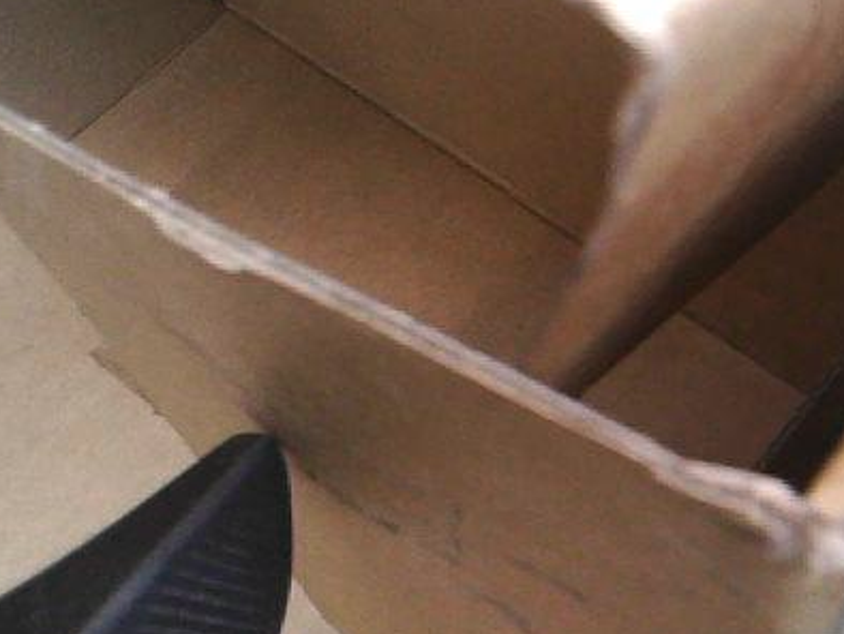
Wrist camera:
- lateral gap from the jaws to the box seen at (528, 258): Left 1.6 cm.
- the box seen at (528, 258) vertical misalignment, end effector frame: Down 3.3 cm.
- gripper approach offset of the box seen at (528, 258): 16.1 cm.
